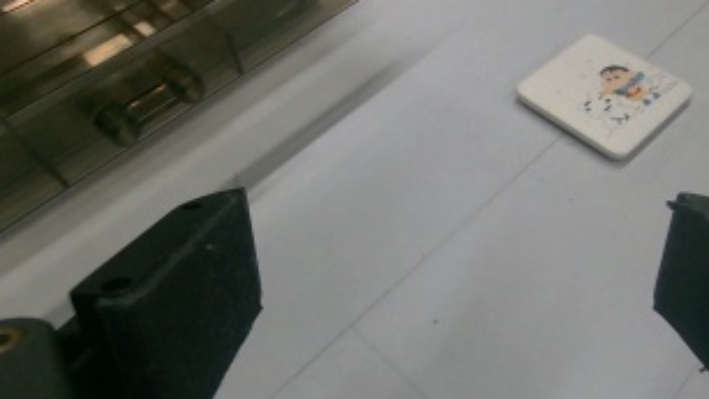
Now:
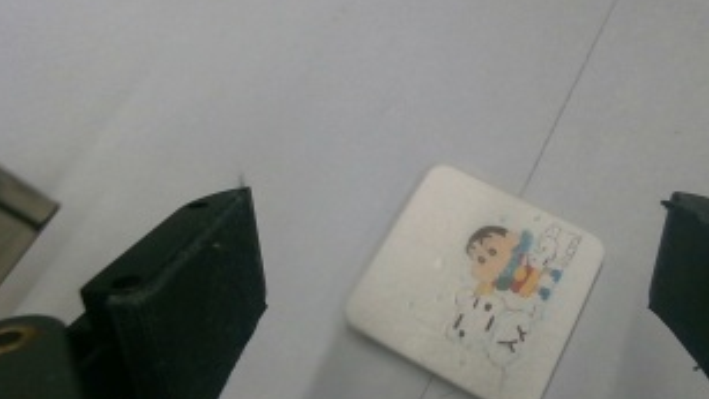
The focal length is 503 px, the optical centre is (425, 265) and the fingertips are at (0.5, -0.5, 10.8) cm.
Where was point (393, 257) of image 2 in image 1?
[554, 68]
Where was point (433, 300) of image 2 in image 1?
[573, 92]
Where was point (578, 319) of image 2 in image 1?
[666, 125]
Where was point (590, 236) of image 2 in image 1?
[683, 83]
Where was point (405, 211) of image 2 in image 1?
[566, 50]
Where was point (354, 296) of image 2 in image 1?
[524, 80]
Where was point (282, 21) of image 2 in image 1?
out of view
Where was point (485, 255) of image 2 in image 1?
[612, 77]
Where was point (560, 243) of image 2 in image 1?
[662, 81]
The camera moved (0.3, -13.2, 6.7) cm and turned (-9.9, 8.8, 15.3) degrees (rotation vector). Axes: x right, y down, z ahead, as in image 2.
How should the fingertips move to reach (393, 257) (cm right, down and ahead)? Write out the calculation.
Match in image 1: (554, 68)
Lens distortion: small
Corrected for the turn = (554, 68) rotated by (9.9, -8.8, -15.3) degrees = (411, -54)
Shift in y = -54 - 257 = -311 px
Pixels from centre = -54 - 265 = -319 px
Depth = (focal length * move down - pixels from centre * move ahead) / shift = (503 * (-13.2) - (-319) * 6.7) / (-311) = (-6639.6 - (-2137.3)) / (-311) = -4502.3 / (-311) = 14.5 cm
Right of the camera = (x - centre x) * depth / focal length = (393 - 425) * 14.5 / 503 = -0.9 cm
Down from the camera = (y - centre y) * depth / focal length = (257 - 265) * 14.5 / 503 = -0.2 cm
Offset = (right, down, depth) - fingertips = (-0.9, -0.2, 14.5) - (0.5, -0.5, 10.8) = (-1.4, 0.3, 3.7) cm
If I closed now, would that point be between the fingertips? no
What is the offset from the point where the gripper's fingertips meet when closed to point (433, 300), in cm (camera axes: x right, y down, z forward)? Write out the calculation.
Match in image 1: (573, 92)
Lens distortion: small
Corrected for the turn = (573, 92) rotated by (9.9, -8.8, -15.3) degrees = (437, -31)
Shift in y = -31 - 300 = -331 px
Pixels from centre = -31 - 265 = -296 px
Depth = (focal length * move down - pixels from centre * move ahead) / shift = (503 * (-13.2) - (-296) * 6.7) / (-331) = (-6639.6 - (-1983.2)) / (-331) = -4656.4 / (-331) = 14.1 cm
Right of the camera = (x - centre x) * depth / focal length = (433 - 425) * 14.1 / 503 = 0.2 cm
Down from the camera = (y - centre y) * depth / focal length = (300 - 265) * 14.1 / 503 = 1.0 cm
Offset = (right, down, depth) - fingertips = (0.2, 1.0, 14.1) - (0.5, -0.5, 10.8) = (-0.3, 1.5, 3.3) cm
If I closed now, would that point be between the fingertips? no
